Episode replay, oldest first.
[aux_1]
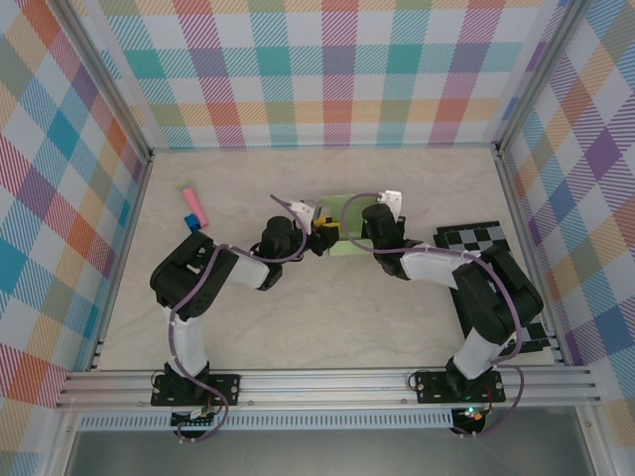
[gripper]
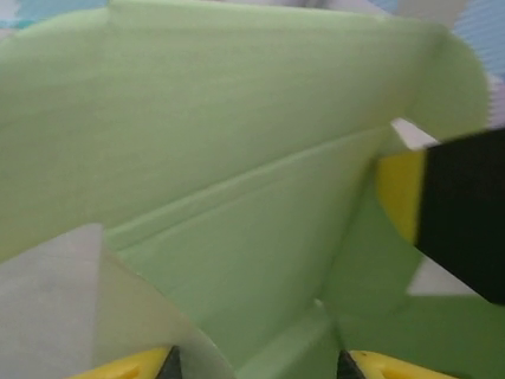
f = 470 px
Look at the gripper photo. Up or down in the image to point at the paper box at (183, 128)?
Direction: up.
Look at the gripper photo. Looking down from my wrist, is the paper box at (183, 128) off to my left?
Yes.
